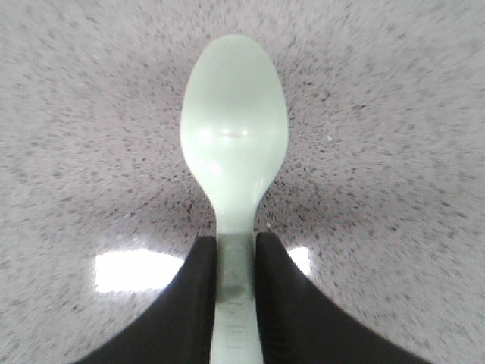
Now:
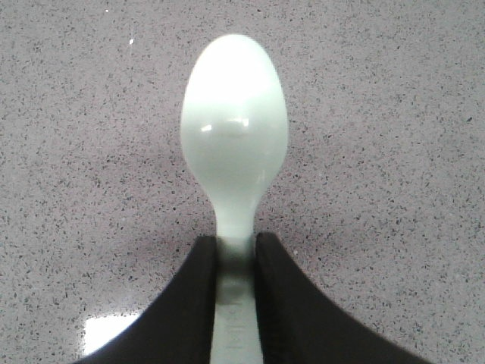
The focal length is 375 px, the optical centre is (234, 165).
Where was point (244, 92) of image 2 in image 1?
moved
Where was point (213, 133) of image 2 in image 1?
moved
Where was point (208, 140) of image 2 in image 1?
moved
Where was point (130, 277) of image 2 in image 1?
[73, 309]
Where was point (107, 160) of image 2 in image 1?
[35, 142]
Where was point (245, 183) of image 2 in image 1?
moved
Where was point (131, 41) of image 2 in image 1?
out of view
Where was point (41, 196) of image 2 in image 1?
out of view
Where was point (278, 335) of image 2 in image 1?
on the gripper
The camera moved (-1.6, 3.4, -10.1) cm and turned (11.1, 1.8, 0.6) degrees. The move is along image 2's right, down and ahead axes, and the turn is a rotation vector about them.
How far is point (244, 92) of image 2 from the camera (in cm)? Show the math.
In image 1: it moved, so can't triangulate
Depth ~ 11.2 cm
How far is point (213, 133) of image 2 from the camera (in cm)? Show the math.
In image 1: it moved, so can't triangulate
Depth ~ 11.2 cm
